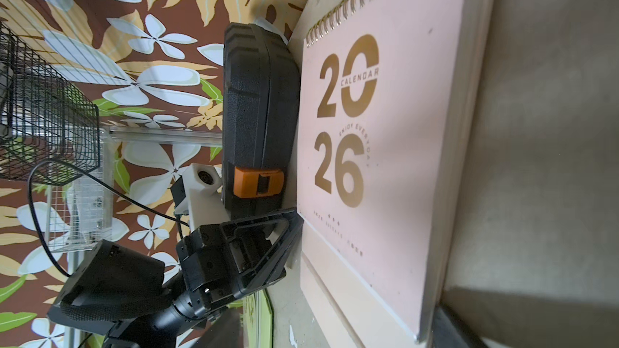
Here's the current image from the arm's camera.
### For alignment with the black case at 262,73, how should the TCP move across and up or down in its own frame?
[1] 2.7 inches to the left, then 2.8 inches up [2] 2.7 inches to the left, then 2.8 inches down [3] 2.7 inches to the right, then 2.8 inches up [4] 2.7 inches to the right, then 2.8 inches down
[1] 2.7 inches to the left, then 2.8 inches up

### Teleop check — nudging the hand 10 inches forward, would it still be short of the black case at 262,73?
[1] Yes [2] No
[2] No

